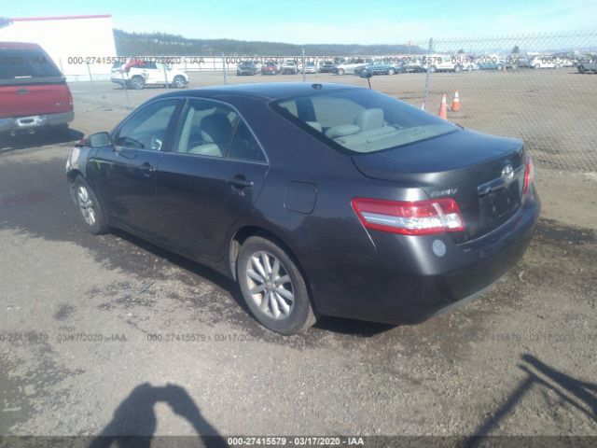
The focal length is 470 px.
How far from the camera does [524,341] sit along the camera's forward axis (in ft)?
10.1

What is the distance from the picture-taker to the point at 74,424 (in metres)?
2.59

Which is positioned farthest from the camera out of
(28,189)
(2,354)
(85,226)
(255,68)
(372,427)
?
(255,68)

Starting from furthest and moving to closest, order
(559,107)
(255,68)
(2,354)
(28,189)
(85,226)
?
1. (255,68)
2. (559,107)
3. (28,189)
4. (85,226)
5. (2,354)

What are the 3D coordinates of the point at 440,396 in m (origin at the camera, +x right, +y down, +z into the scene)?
(0.81, 0.98, 2.65)

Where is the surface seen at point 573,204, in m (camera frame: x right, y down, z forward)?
(3.25, -0.23, 5.53)

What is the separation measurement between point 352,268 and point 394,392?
29.9 inches

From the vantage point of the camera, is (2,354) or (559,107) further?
(559,107)

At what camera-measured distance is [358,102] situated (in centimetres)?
370

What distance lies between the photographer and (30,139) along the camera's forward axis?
1269 cm

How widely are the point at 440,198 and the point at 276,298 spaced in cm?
134

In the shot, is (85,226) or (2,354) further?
(85,226)

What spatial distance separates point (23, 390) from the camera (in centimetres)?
287

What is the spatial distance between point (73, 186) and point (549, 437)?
528 cm

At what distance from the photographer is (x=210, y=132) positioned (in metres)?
3.65

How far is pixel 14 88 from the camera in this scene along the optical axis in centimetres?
988

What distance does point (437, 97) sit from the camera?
1903 centimetres

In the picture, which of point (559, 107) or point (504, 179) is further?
point (559, 107)

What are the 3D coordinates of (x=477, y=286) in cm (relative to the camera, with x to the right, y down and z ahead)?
(105, 37, 275)

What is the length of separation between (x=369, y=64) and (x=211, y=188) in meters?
25.1

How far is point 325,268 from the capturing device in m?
2.78

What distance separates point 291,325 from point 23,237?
12.8ft

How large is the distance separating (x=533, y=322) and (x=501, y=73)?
52.6ft
